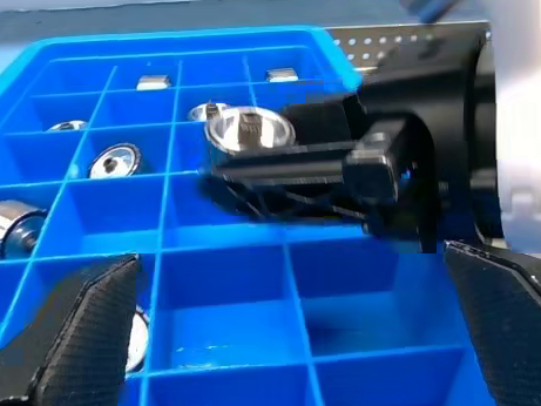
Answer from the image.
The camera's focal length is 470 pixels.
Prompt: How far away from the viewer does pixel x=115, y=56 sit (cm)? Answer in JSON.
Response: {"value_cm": 36.6}

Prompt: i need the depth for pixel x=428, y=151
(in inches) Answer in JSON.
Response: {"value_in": 5.0}

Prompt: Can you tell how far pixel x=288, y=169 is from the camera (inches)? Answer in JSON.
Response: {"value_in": 5.7}

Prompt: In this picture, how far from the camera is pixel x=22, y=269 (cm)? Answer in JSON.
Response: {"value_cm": 20.1}

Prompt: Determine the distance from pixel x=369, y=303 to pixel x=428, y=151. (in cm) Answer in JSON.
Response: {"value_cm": 11.3}

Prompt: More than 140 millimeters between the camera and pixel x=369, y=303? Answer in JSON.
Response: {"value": true}

